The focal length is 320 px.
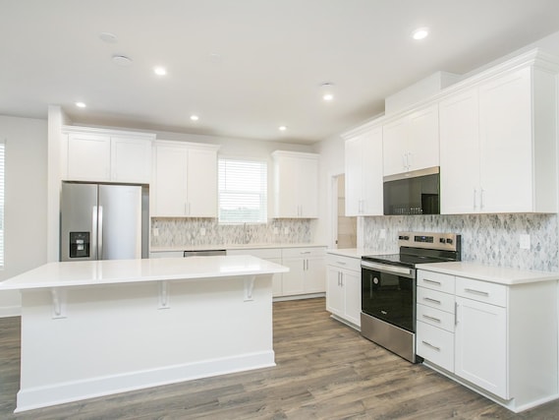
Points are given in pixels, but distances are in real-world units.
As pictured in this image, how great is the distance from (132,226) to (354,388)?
3.31 meters

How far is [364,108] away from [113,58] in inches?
117

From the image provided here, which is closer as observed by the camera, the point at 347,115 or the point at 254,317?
the point at 254,317

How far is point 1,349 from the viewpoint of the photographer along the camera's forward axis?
3246 mm

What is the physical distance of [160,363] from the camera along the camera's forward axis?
103 inches

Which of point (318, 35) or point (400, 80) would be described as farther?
point (400, 80)

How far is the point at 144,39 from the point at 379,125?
2.64 metres

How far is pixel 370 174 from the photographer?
401cm

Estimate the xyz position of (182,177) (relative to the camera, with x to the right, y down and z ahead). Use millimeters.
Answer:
(-1532, -509, 4990)

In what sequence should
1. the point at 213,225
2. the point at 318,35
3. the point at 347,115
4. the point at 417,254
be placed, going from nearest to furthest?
1. the point at 318,35
2. the point at 417,254
3. the point at 347,115
4. the point at 213,225

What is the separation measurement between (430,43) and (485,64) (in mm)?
799

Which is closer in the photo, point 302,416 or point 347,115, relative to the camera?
point 302,416

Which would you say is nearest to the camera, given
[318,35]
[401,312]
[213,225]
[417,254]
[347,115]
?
[318,35]

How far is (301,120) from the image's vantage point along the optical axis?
186 inches

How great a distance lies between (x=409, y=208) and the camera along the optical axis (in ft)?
11.1

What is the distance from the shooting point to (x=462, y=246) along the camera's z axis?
10.5 ft

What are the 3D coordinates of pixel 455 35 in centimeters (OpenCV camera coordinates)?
(139, -137, 253)

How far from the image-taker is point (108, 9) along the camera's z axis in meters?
2.19

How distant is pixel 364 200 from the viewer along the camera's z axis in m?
4.12

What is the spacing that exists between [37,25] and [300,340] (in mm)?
3677

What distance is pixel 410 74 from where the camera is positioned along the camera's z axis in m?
3.21

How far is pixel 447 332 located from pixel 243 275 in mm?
1770

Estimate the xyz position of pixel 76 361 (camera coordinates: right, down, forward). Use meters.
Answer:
(-1.55, 1.15, 2.40)
